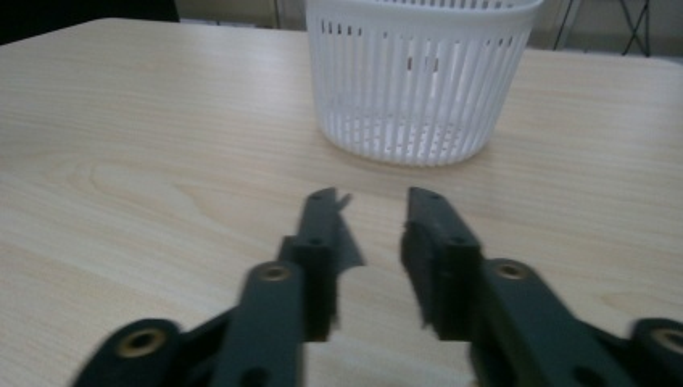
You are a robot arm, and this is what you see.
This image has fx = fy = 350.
Distance, the surface at (62, 233) to the surface at (215, 126)? Answer: Just about 13.1 centimeters.
How far from the surface at (21, 120) is the surface at (55, 252)? Answer: They're about 21.6 centimeters apart.
Would you say the surface at (215, 126) or the surface at (55, 252) is farther from the camera? Answer: The surface at (215, 126) sits farther back.
Compare the depth of the surface at (21, 120) and the surface at (62, 233). Which is farther? Answer: The surface at (21, 120), I'd say.
How distant is the surface at (198, 294) from the surface at (347, 120)? Answer: approx 13.3 centimeters
Find the depth of the surface at (503, 168). Answer: About 22.3 centimeters.
